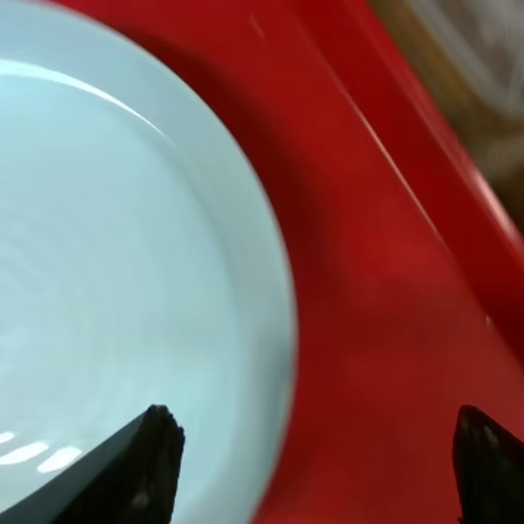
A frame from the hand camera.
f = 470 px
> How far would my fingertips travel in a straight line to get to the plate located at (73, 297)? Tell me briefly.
roughly 8.2 centimetres
